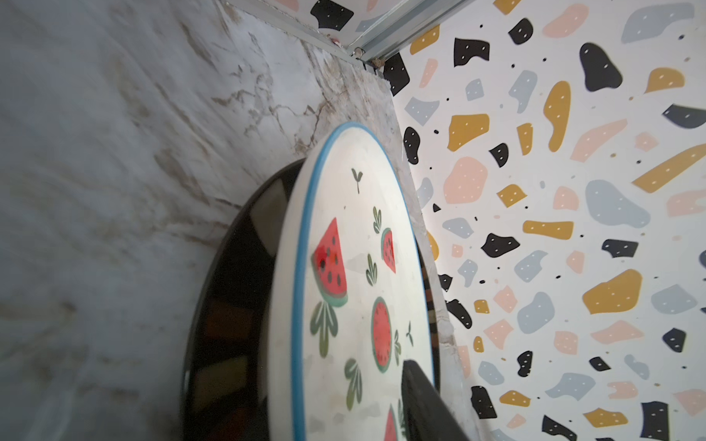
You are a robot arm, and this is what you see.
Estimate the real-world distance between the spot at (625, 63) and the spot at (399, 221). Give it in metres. 0.284 m
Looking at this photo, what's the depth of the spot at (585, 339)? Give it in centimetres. 32.7 cm
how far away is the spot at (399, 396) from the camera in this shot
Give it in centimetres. 13.7 cm
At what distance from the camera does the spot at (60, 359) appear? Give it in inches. 3.0 in
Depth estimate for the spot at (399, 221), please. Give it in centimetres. 19.5 cm
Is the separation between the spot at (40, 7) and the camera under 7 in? Yes
